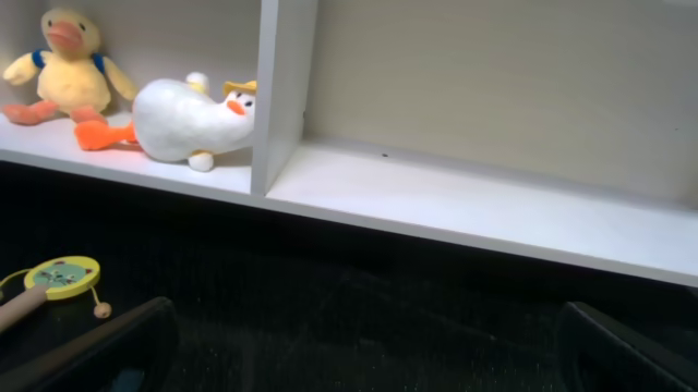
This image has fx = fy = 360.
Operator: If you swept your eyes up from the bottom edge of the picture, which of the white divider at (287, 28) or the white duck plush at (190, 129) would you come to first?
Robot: The white duck plush.
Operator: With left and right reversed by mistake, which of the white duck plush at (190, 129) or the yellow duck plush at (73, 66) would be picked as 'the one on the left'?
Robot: The white duck plush.
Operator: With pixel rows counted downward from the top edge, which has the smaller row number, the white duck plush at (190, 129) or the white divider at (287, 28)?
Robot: The white divider.
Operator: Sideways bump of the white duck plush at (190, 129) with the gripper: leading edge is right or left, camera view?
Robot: Left.
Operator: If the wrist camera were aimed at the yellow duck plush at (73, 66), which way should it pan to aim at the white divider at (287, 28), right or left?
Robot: Right.
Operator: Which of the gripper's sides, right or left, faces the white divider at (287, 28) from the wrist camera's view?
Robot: Left.
